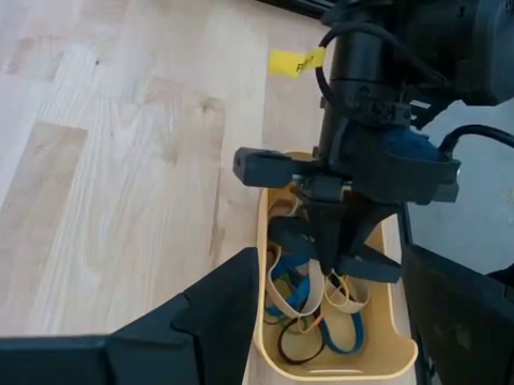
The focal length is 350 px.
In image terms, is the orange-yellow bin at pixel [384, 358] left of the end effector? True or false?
False.
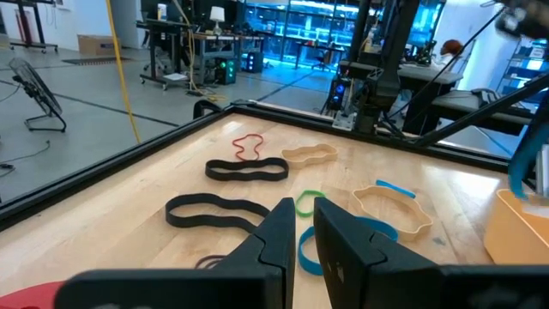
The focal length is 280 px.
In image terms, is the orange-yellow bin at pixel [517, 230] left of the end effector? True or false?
False.
